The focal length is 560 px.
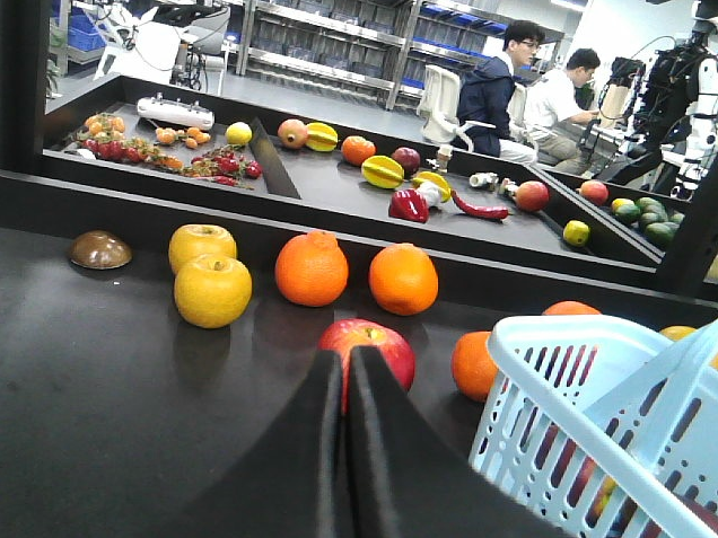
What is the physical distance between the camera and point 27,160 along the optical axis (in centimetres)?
72.8

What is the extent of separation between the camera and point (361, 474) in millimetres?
92

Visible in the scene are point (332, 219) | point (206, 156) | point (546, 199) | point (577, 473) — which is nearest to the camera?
point (577, 473)

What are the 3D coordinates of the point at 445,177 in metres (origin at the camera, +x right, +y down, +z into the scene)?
(0.237, -0.251, 1.522)

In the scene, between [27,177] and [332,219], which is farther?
[332,219]

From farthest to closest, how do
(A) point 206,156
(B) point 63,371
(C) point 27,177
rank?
(A) point 206,156, (C) point 27,177, (B) point 63,371

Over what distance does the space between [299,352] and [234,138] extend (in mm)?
798

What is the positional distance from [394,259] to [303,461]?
64.5 cm

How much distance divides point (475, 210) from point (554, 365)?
0.78m

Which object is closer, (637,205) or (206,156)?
(206,156)

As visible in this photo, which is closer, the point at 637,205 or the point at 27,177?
the point at 27,177

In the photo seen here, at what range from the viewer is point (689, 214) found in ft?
2.98

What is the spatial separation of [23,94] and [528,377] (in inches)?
26.60

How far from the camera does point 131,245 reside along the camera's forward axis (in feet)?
2.36

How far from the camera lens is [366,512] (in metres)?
0.08

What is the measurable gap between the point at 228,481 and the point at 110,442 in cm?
41.4

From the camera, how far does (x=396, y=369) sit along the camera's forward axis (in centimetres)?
50.6

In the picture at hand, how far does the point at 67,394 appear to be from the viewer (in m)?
0.47

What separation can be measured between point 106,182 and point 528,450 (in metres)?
0.66

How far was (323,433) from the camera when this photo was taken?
84 millimetres

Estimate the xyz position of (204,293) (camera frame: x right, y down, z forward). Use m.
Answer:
(-0.159, 0.026, 0.574)

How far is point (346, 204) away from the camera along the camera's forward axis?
110.3cm

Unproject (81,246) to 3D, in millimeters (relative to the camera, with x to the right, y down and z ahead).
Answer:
(-327, -27, 655)
